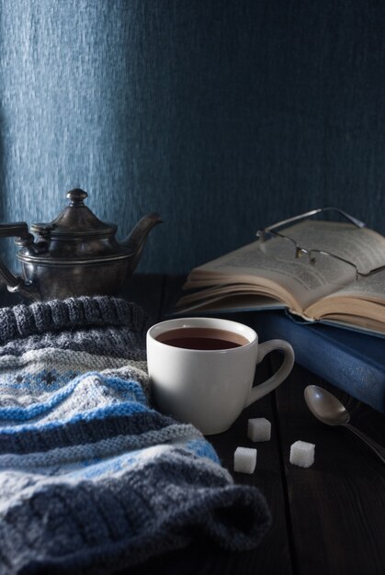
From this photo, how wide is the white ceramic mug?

8.2 cm

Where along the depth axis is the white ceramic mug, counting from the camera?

77.5 cm

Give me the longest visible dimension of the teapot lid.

7.4 cm

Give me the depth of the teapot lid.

98.5 cm

